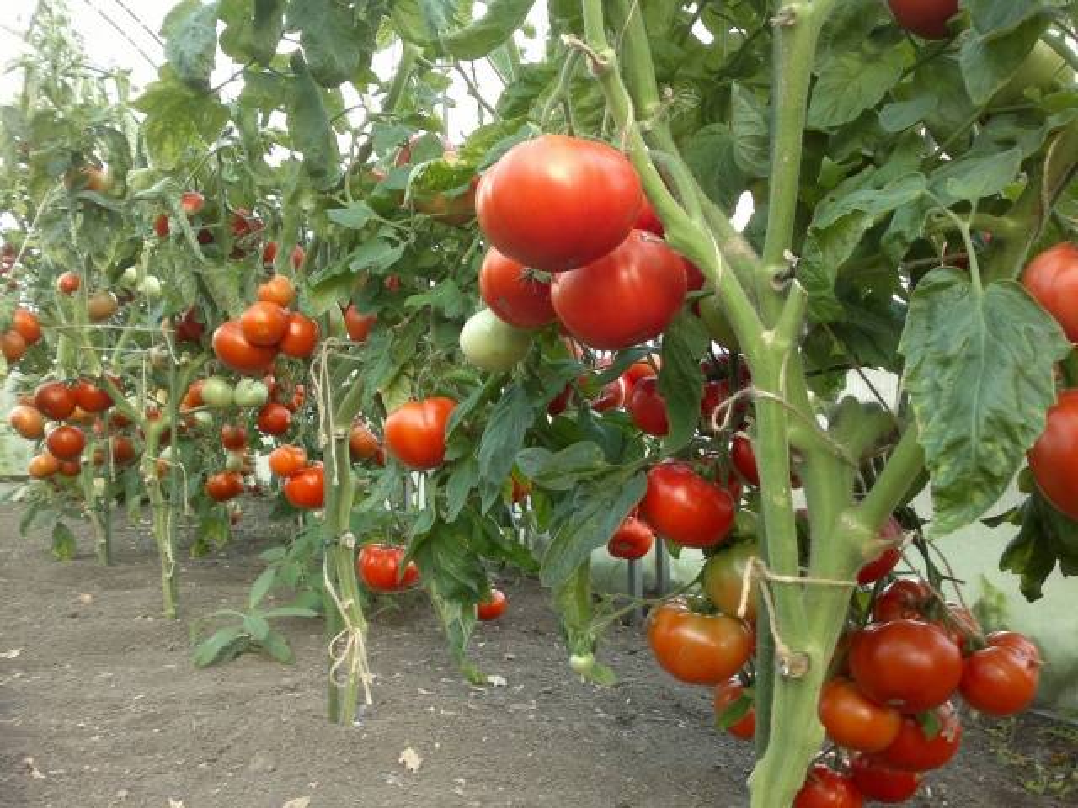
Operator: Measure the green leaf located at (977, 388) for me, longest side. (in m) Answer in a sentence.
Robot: The true length of the green leaf located at (977, 388), not its pixel size, is 0.116 metres.
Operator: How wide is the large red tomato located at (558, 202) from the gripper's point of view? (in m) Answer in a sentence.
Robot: The breadth of the large red tomato located at (558, 202) is about 0.090 metres.
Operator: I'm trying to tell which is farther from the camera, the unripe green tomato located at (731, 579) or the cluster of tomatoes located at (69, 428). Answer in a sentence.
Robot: Of the two, the unripe green tomato located at (731, 579) and the cluster of tomatoes located at (69, 428), the farther is the cluster of tomatoes.
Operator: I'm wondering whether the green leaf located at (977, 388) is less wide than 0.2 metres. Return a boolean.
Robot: true
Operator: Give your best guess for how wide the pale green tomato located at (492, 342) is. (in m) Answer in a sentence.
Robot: A grasp on the pale green tomato located at (492, 342) requires a jaw opening of about 0.050 metres.
